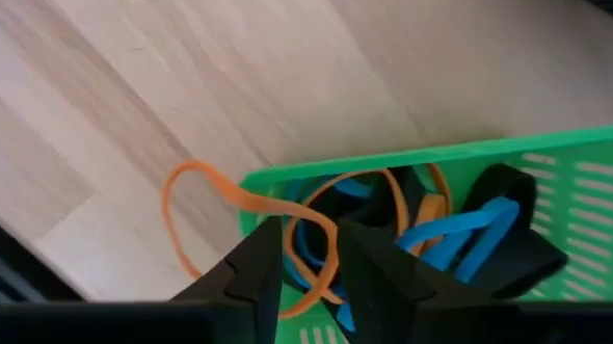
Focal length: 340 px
- Robot, is the green basket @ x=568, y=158 under 7 centimeters from your finger tips?
- no
